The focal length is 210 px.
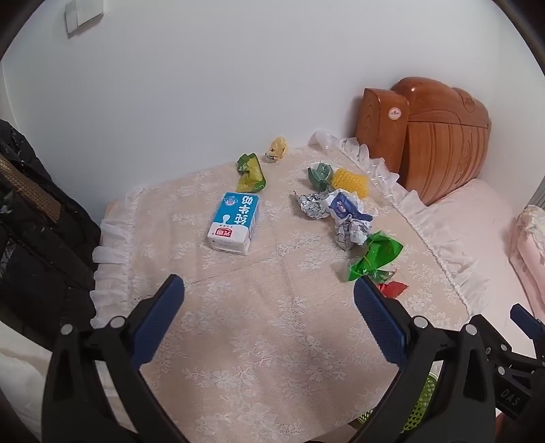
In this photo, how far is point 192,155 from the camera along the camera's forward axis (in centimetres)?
47.0

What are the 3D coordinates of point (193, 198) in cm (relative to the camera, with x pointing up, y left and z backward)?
(5.3, 16.4, -44.2)

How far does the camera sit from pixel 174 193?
17.95 inches

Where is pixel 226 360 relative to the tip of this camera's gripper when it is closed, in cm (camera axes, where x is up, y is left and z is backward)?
(-15.4, 5.7, -10.8)

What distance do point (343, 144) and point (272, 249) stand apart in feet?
1.347

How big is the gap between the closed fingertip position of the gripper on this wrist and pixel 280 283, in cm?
19.5

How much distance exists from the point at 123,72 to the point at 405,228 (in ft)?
2.188

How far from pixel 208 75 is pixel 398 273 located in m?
0.532

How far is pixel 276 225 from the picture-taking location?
1.278ft

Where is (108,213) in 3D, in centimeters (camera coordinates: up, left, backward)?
(2.2, 41.0, -42.3)

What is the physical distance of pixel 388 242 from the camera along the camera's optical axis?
10.76 inches

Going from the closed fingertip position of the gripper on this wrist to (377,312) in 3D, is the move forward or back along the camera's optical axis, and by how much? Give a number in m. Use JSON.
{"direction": "back", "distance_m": 0.053}

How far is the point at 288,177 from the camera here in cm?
47.7

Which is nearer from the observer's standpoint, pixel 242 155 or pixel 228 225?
pixel 228 225

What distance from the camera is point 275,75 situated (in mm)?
392

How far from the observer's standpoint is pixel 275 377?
0.727 ft

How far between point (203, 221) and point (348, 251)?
277 millimetres

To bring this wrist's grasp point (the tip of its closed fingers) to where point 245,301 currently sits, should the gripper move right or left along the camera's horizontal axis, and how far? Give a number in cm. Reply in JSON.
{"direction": "left", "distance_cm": 3.4}

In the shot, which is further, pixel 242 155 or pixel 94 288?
pixel 242 155

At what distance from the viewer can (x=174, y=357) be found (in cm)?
23.6

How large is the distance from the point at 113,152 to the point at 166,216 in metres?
0.216

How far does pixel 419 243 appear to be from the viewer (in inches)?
13.39

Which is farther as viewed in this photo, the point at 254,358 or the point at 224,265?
the point at 224,265

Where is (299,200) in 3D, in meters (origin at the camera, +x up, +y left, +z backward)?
(0.042, -0.060, -0.403)

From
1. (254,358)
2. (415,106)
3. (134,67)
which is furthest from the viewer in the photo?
(415,106)

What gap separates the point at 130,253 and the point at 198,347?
0.234 meters

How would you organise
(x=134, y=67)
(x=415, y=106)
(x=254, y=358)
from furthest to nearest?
(x=415, y=106) > (x=134, y=67) > (x=254, y=358)
